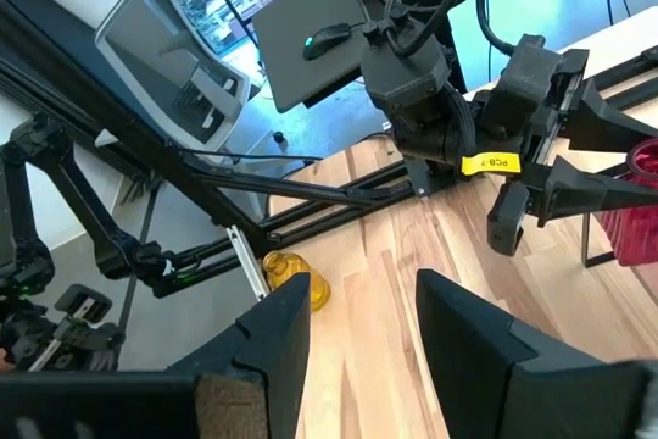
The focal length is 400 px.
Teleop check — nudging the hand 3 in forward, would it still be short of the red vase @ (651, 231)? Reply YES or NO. YES
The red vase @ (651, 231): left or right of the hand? right
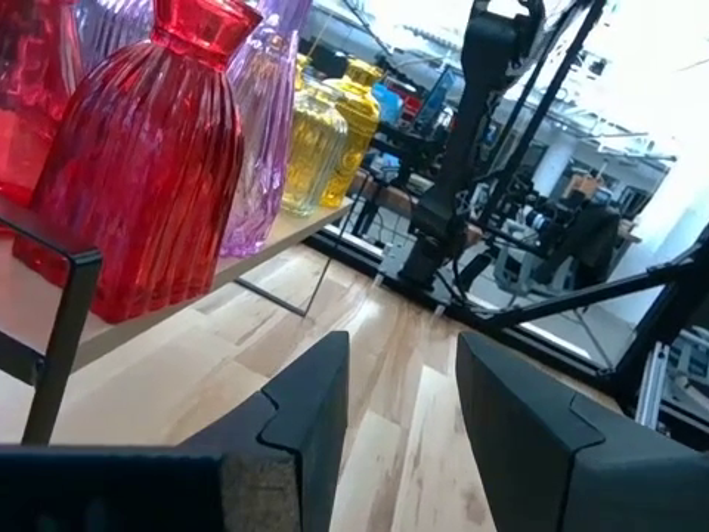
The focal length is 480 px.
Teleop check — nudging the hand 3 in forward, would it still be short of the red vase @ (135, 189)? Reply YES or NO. NO
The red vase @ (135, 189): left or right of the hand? left
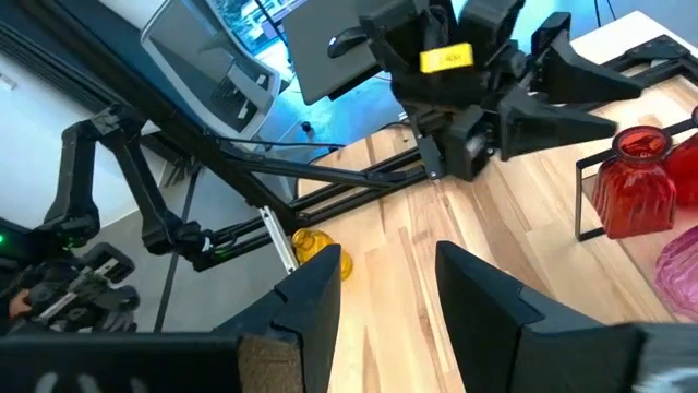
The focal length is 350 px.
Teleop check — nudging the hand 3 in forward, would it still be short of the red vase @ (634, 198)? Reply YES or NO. YES
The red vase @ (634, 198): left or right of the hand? right
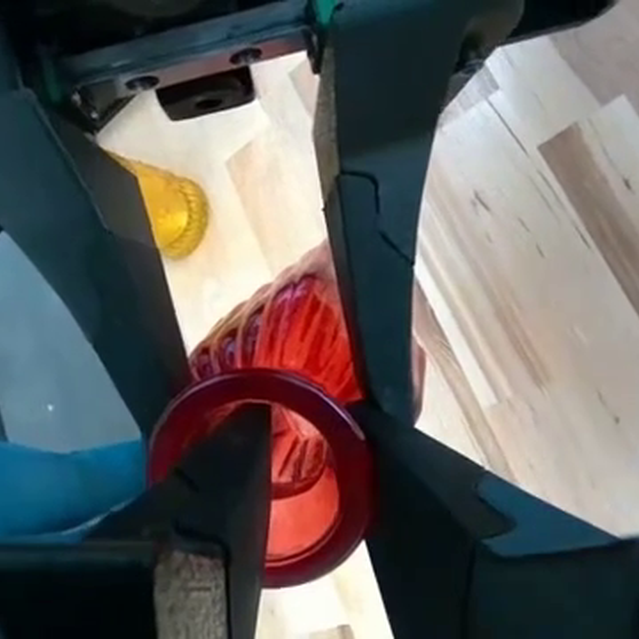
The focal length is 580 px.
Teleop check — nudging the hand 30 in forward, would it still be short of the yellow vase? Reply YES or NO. NO
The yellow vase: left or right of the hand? left
